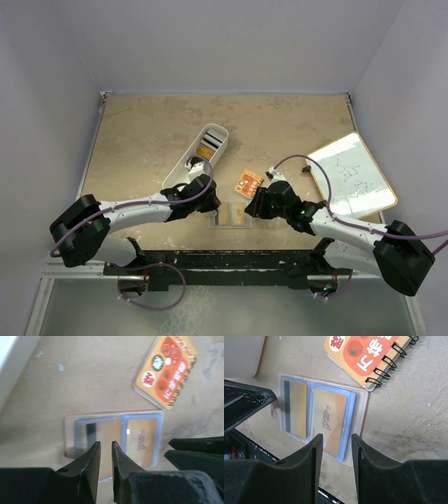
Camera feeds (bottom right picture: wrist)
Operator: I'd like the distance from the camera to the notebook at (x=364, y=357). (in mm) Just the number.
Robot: 136
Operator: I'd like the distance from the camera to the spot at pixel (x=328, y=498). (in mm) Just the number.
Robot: 232
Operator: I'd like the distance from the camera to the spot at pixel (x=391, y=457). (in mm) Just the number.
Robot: 157
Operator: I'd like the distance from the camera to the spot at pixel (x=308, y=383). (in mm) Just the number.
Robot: 200
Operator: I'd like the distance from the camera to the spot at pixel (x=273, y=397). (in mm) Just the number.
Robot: 180
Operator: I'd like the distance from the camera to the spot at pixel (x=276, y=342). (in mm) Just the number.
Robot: 217
